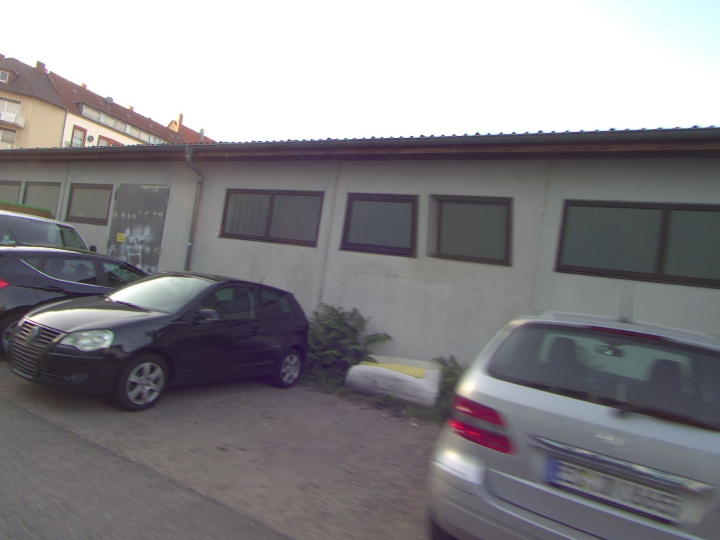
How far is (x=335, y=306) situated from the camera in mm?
8015

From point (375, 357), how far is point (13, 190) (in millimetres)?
13037

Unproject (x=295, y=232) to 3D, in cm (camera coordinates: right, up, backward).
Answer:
(-126, 70, -860)

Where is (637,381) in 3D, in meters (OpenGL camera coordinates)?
(1.32, -0.51, -2.15)

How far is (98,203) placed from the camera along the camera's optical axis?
11410 millimetres

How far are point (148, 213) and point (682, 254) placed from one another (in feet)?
33.9

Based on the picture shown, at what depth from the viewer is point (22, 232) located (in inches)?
349

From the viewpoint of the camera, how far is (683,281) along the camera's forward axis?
5.86 m

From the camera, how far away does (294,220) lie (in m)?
8.67

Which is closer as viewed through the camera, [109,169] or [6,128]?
[109,169]

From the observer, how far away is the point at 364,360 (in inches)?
289

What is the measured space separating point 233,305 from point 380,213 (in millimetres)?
2935

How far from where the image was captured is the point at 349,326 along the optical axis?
309 inches

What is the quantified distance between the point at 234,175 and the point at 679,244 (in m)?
7.85

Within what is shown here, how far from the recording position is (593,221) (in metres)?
6.40

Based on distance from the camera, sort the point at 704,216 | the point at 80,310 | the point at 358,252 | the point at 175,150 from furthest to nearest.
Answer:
the point at 175,150
the point at 358,252
the point at 704,216
the point at 80,310

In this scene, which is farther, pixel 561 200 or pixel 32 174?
pixel 32 174

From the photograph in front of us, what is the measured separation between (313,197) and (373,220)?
1.36 m

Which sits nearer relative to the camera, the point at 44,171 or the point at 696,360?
the point at 696,360

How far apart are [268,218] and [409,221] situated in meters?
2.99

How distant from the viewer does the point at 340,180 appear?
822cm

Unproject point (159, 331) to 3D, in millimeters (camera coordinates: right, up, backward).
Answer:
(-2096, -618, -4562)

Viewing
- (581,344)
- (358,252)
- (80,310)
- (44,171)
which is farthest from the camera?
(44,171)
